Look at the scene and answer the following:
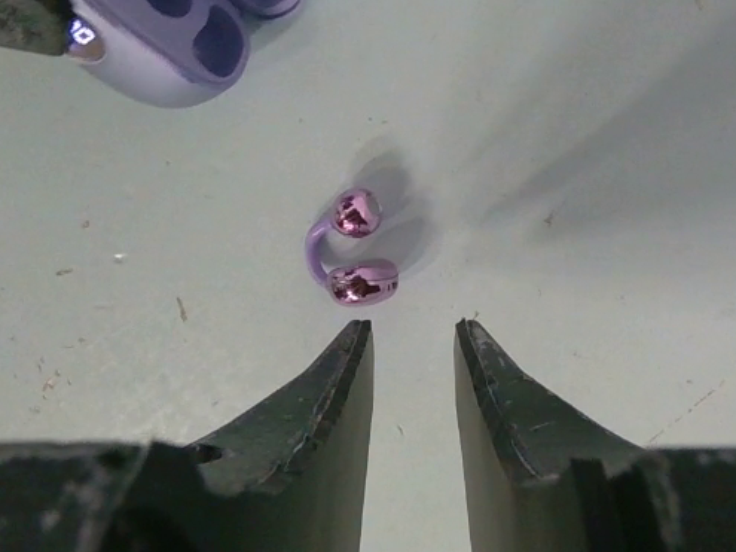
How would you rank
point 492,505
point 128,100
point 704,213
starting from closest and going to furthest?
point 492,505, point 704,213, point 128,100

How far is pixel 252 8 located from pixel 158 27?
28 mm

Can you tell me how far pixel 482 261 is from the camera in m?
0.17

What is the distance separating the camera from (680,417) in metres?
0.17

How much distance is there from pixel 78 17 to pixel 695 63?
13.5 cm

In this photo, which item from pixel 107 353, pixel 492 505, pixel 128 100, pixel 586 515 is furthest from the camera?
pixel 107 353

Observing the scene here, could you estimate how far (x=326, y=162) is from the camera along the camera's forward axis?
0.552 ft

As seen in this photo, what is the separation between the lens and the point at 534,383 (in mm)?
102

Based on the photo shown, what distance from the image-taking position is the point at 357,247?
0.17 metres

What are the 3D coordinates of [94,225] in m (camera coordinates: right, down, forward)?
(-0.078, -0.015, 0.188)

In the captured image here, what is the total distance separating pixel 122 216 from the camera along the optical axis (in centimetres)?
18.5

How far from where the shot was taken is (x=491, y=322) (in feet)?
0.56

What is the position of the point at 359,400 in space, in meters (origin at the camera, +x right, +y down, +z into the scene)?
(-0.001, 0.022, 0.113)

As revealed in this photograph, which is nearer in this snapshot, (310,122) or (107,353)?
(310,122)

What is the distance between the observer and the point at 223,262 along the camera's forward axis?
7.21 inches

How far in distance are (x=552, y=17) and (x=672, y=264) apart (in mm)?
68

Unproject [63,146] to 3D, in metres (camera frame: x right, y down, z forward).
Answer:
(-0.084, -0.036, 0.182)

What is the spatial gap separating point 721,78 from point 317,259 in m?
0.11

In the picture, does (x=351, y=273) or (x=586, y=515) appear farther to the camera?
(x=351, y=273)

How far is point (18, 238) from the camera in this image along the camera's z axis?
195 millimetres

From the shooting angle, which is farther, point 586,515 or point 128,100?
point 128,100

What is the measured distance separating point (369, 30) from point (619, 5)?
5.9cm

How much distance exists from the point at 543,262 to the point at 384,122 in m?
0.06
